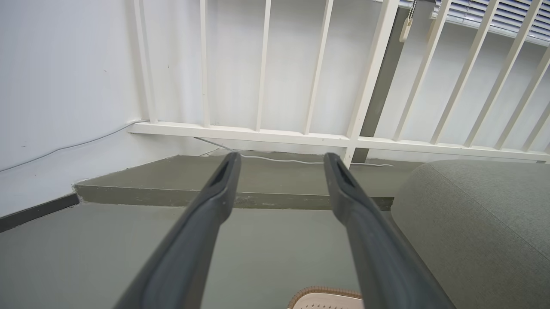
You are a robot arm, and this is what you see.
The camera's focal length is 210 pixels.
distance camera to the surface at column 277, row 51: 90.6 cm
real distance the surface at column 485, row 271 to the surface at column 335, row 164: 53.9 cm
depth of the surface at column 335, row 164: 9.5 cm
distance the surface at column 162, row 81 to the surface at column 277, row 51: 48.1 cm
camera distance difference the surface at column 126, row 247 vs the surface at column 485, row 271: 20.8 cm
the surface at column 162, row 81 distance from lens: 76.1 cm
